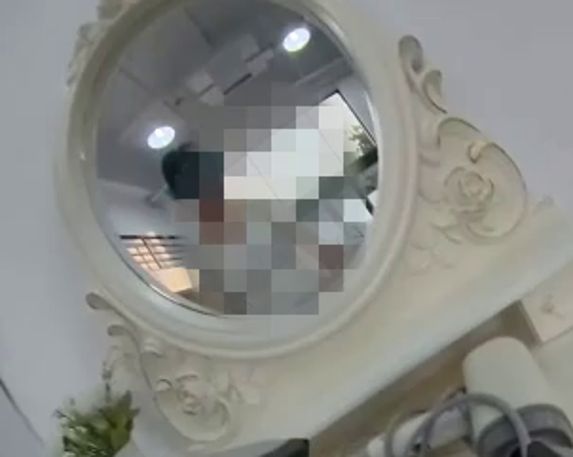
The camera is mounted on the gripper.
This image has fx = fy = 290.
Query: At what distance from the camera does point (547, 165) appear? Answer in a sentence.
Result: The depth is 30.2 centimetres.
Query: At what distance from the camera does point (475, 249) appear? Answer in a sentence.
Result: The depth is 32.7 centimetres.
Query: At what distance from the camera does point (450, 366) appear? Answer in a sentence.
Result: The depth is 23.8 centimetres.
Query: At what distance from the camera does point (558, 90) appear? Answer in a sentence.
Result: The depth is 30.8 centimetres.
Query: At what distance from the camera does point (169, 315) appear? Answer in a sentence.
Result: The depth is 42.5 centimetres.
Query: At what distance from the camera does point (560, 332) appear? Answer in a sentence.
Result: The depth is 18.6 centimetres.
